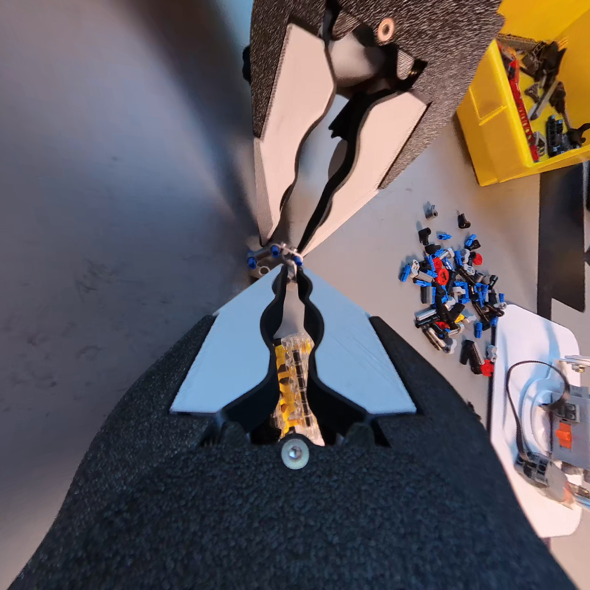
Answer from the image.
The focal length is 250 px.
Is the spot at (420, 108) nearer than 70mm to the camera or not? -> No
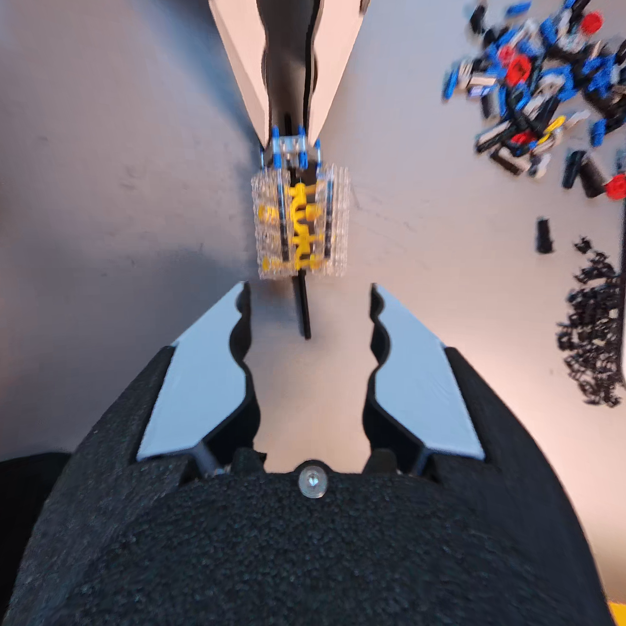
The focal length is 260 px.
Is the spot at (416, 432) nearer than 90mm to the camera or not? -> Yes
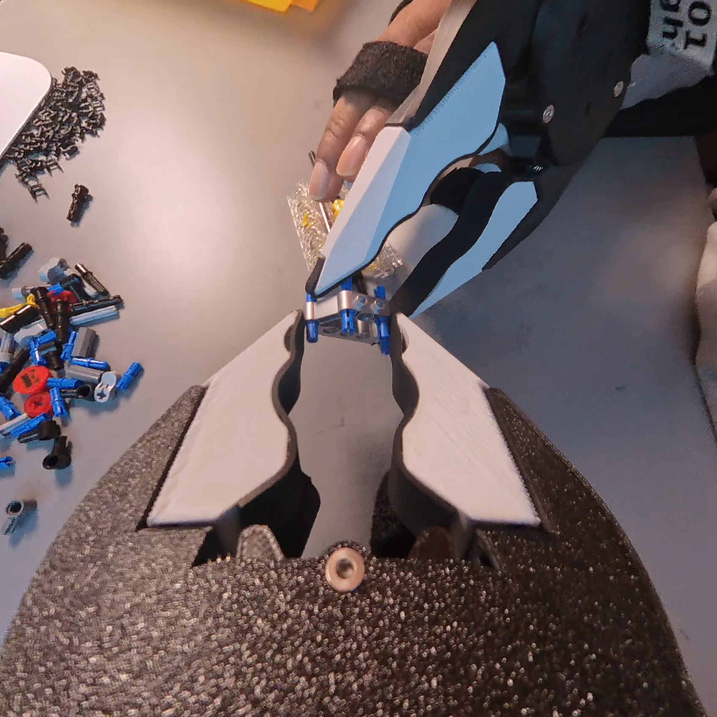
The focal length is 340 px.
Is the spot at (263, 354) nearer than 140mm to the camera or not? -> Yes
